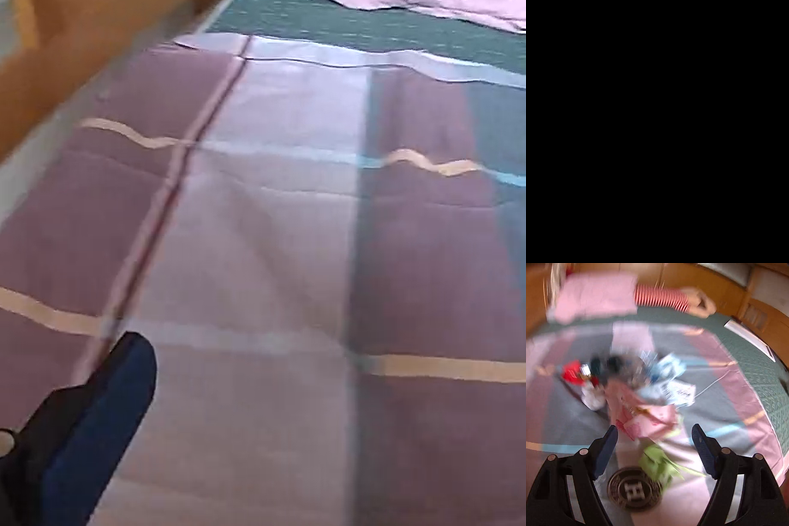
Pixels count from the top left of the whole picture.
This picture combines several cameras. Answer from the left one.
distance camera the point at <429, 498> It's roughly 24 centimeters from the lens.
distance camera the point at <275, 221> It's roughly 39 centimeters from the lens.
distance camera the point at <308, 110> It's roughly 50 centimeters from the lens.
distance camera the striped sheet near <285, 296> It's roughly 34 centimeters from the lens.
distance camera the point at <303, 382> It's roughly 29 centimeters from the lens.
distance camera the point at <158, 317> It's roughly 33 centimeters from the lens.
